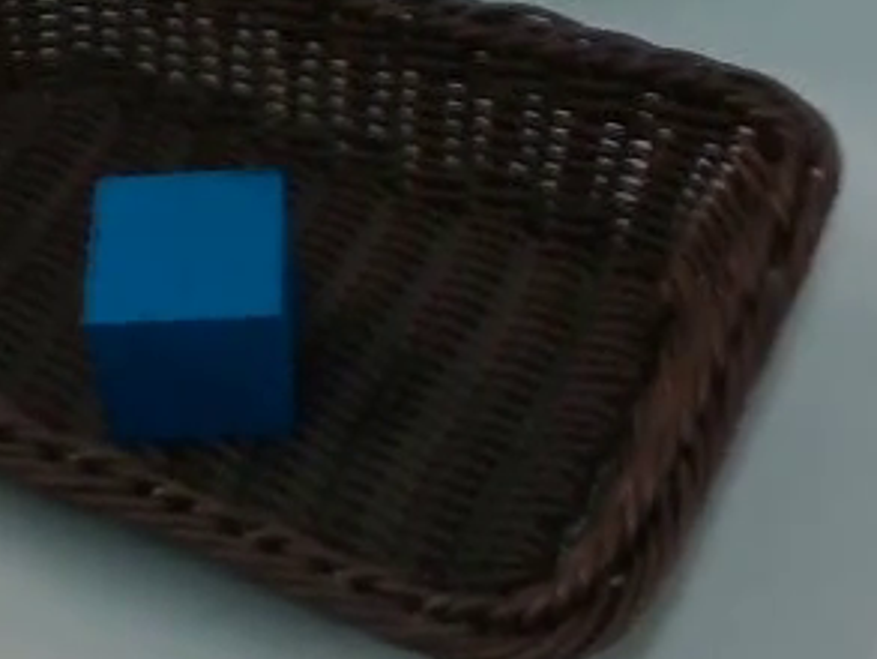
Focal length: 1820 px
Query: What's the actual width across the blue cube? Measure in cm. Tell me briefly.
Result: Measured across, the blue cube comes to 5.1 cm.
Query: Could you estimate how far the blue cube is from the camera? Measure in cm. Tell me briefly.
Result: The depth at the blue cube is 44.4 cm.
